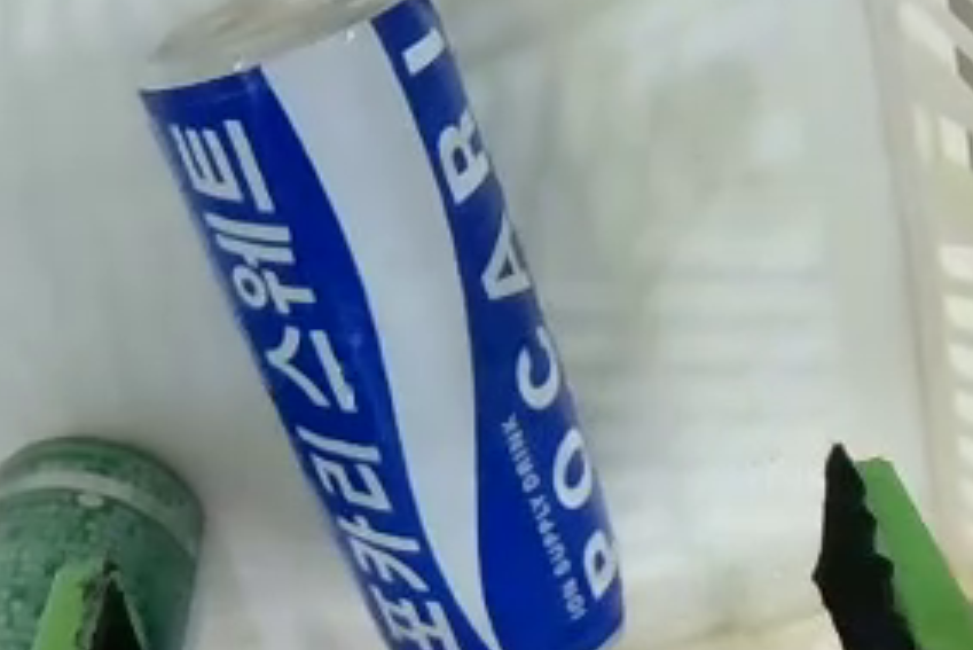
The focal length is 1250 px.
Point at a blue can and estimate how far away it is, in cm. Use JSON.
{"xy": [318, 132], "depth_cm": 18.5}
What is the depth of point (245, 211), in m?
0.19
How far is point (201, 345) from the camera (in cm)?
25.1
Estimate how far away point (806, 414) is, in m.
0.26
